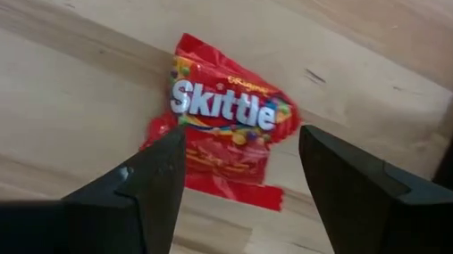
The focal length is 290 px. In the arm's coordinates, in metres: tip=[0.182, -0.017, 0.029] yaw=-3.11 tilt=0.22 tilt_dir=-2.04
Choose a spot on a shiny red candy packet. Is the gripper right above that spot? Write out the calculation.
Shiny red candy packet: at (238, 114)
Going straight down, the gripper lands at: (242, 125)
Gap right in the image ≈ -0.002 m
Gap up in the image ≈ 0.005 m
Image right, in the arm's axes = (cos(yaw), sin(yaw)) = (cos(-3.11), sin(-3.11)) = (-1.000, -0.032)
Image up, in the arm's axes = (-sin(yaw), cos(yaw)) = (0.032, -1.000)
Move = gap right × image right + gap up × image up = -0.002 × (-1.000, -0.032) + 0.005 × (0.032, -1.000) = (0.002, -0.005) m
Goal = tip + move = (0.182, -0.017) + (0.002, -0.005) = (0.184, -0.022) m
Length of the move = √(0.002² + (-0.005)²) = 0.005 m
Lined up (within 0.02 m)? 0.005 < 0.02, so yes
